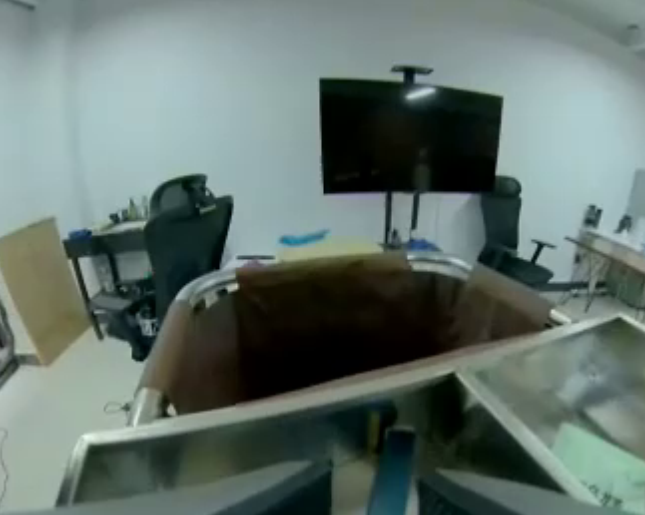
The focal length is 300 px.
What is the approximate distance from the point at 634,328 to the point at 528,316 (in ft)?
0.432

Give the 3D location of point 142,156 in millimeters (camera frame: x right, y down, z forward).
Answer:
(-1601, -929, 2593)

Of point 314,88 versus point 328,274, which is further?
point 314,88

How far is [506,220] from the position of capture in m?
2.430

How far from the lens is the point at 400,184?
2160 millimetres

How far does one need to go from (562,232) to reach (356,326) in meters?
3.195

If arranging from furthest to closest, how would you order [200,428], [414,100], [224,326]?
1. [414,100]
2. [224,326]
3. [200,428]

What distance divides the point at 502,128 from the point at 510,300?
270.2cm

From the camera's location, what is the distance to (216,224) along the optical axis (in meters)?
1.579

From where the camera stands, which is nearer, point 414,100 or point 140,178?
point 414,100

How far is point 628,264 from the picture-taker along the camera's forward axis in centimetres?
164.5

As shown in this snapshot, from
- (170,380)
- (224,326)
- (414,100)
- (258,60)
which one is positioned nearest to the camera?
(170,380)

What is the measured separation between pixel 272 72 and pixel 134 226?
1706mm

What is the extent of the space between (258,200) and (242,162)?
346mm

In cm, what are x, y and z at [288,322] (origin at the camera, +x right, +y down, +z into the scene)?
(-5.9, 10.8, 50.8)

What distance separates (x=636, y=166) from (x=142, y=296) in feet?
15.042

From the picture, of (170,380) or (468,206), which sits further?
(468,206)

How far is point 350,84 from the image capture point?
1.957 meters

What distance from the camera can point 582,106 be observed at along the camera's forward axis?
2.219m

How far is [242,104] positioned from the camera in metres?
2.457

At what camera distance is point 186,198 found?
1.363m

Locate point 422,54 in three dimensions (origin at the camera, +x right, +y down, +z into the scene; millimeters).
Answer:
(748, -1705, 2258)

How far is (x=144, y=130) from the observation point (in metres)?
2.527
